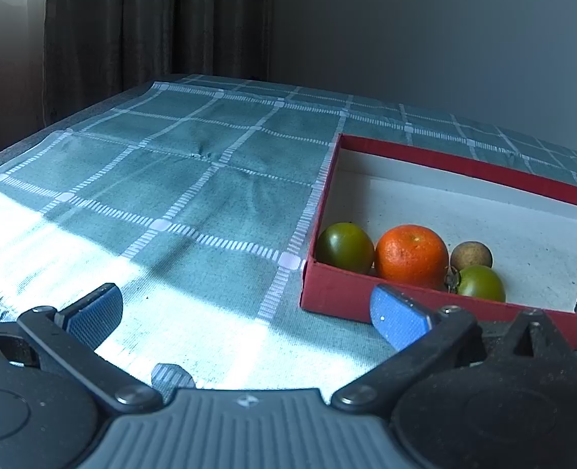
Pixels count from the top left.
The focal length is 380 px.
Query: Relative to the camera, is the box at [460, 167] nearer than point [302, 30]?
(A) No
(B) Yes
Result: (B) Yes
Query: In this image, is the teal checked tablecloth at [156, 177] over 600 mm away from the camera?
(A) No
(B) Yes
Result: (A) No
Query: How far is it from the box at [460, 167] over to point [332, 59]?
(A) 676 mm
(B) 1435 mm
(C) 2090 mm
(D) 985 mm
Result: (D) 985 mm
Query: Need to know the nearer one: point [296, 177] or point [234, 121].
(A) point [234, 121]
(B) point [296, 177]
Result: (B) point [296, 177]
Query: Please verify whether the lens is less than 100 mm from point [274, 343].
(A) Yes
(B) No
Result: (B) No
